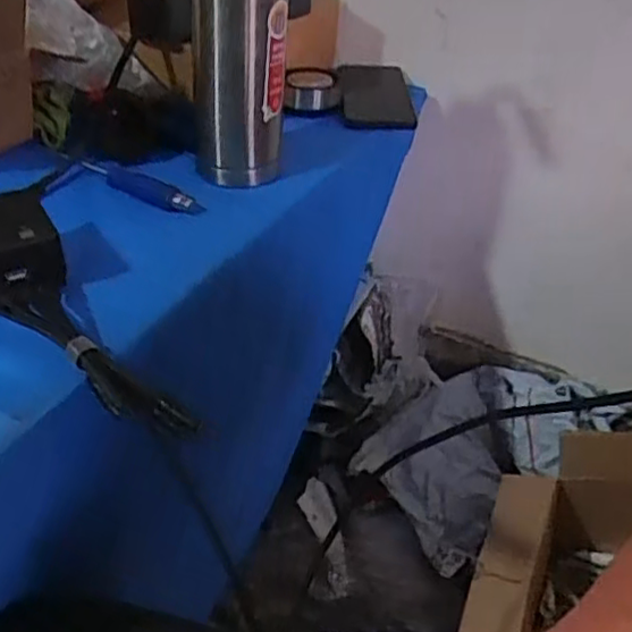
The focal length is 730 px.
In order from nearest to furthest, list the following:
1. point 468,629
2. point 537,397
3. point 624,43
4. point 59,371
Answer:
point 59,371
point 624,43
point 468,629
point 537,397

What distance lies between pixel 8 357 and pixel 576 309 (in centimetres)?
83.4

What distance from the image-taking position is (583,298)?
1062 mm

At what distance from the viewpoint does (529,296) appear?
106.7 centimetres

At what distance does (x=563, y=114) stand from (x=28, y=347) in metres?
0.626

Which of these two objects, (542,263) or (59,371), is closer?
(59,371)

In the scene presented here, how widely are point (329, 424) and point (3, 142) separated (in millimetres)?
544

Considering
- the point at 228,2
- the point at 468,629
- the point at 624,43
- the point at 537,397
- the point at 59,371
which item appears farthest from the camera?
the point at 537,397

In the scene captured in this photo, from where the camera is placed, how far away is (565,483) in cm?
88.9

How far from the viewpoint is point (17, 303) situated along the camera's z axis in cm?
48.8

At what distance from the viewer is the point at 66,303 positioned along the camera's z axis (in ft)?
1.622

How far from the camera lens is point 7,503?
43.7 centimetres

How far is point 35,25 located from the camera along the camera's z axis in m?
0.708

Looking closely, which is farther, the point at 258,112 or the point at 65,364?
the point at 258,112

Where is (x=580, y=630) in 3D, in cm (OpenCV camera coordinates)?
(10.5, 12.6, 30.2)

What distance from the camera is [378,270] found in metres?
1.040

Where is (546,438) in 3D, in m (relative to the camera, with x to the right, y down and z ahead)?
(0.293, 0.157, 0.962)

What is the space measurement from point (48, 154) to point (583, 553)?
0.821 meters

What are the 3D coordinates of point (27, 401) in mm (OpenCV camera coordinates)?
(-171, 51, 426)

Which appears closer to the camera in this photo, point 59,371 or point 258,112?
point 59,371

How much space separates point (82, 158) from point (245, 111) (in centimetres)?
16.6

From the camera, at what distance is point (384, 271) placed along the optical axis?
3.412 feet

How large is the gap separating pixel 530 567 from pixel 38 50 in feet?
2.476
